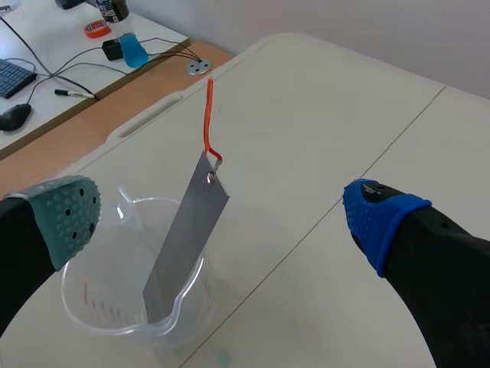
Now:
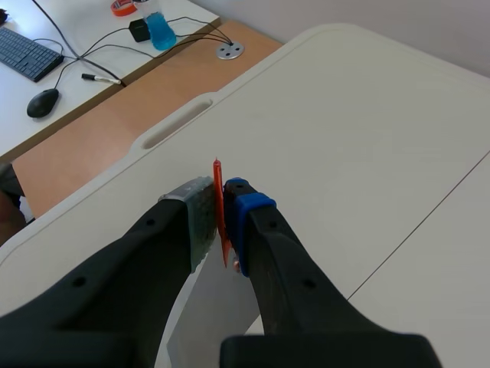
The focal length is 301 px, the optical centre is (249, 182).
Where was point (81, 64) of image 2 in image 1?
[54, 80]
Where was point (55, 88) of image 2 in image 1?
[27, 103]
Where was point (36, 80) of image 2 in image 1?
[7, 97]
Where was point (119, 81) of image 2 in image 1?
[92, 95]
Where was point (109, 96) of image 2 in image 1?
[83, 109]
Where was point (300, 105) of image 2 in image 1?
[258, 97]
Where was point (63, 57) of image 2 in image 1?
[35, 74]
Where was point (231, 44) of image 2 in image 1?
[200, 60]
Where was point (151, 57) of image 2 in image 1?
[124, 74]
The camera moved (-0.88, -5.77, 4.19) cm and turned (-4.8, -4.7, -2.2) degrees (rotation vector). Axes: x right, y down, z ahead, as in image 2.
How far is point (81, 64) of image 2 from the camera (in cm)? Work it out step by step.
Match in image 1: (54, 80)
Lens distortion: small
With the camera's turn undone = (54, 80) rotated by (4.8, 4.7, 2.2) degrees = (86, 50)
Shift in y = 50 - 64 = -14 px
Pixels from centre = 50 - 182 = -132 px
Depth = (focal length * move down - pixels from centre * move ahead) / shift = (301 * (-5.77) - (-132) * 4.19) / (-14) = (-1736.77 - (-553.08)) / (-14) = -1183.69 / (-14) = 84.5 cm
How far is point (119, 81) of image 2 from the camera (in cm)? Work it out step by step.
Match in image 1: (92, 95)
Lens distortion: small
With the camera's turn undone = (92, 95) rotated by (4.8, 4.7, 2.2) degrees = (122, 65)
Shift in y = 65 - 81 = -16 px
Pixels from centre = 65 - 182 = -117 px
Depth = (focal length * move down - pixels from centre * move ahead) / shift = (301 * (-5.77) - (-117) * 4.19) / (-16) = (-1736.77 - (-490.23)) / (-16) = -1246.54 / (-16) = 77.9 cm
